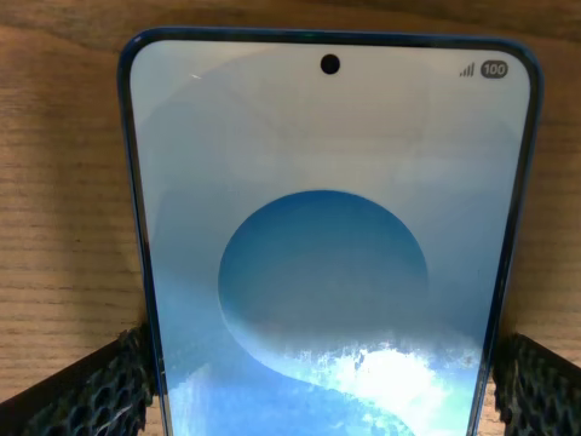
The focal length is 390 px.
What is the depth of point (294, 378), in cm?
9.5
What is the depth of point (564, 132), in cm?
8.1
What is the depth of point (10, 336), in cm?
9.6
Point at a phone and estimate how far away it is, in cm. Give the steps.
Position in the image: (328, 145)
Edges: (138, 231), (515, 231)
Size in pixels = 515 - 138 = 377 px
Actual size ≈ 8.0 cm
Depth = focal length · actual size / size in pixels = 390 · 8.0 / 377 = 8.3 cm
